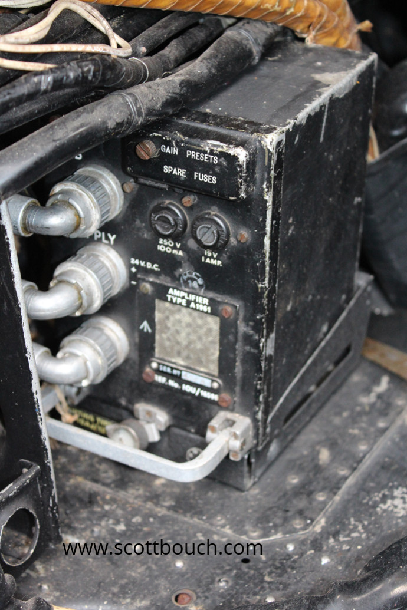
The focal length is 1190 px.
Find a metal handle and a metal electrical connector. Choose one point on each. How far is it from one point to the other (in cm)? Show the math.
Metal handle: at (143, 456), depth ≈ 90.9 cm
Metal electrical connector: at (70, 205), depth ≈ 87.3 cm
Gap in the image plane ≈ 19.6 cm
Depth gap = 90.9 − 87.3 = 3.6 cm
Straight-line distance = √(gap in the image plane² + depth gap²) = √(19.6² + 3.6²) = 19.9 cm
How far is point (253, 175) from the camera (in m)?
0.839
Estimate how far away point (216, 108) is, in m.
0.873
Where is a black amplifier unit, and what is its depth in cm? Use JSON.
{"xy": [235, 260], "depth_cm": 88.0}
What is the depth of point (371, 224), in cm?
112.0
